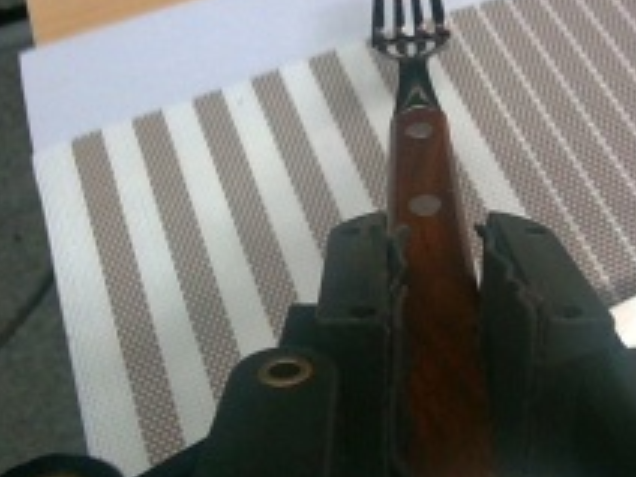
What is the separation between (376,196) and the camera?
21.9 cm

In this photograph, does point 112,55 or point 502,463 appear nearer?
point 502,463

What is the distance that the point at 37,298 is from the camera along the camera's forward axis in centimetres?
91.4

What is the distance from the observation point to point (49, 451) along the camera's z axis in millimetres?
821

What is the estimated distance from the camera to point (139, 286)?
21.5 cm

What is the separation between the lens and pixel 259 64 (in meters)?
0.25

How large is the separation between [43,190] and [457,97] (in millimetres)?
149

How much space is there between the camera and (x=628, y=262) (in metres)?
0.20

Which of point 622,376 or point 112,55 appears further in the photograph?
point 112,55

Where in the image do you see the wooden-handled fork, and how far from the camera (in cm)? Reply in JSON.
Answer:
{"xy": [424, 232], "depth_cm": 13.2}

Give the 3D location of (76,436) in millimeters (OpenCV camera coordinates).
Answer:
(-295, 244, 824)

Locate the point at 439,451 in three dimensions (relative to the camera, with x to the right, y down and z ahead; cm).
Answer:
(1.6, 2.9, 8.6)

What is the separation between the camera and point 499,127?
0.740 feet

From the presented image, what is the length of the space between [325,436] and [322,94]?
191 millimetres

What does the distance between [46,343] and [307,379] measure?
35.14 inches

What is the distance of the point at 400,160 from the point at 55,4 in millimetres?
214

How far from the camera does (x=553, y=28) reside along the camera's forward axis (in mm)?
242

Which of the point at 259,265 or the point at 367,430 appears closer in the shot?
the point at 367,430
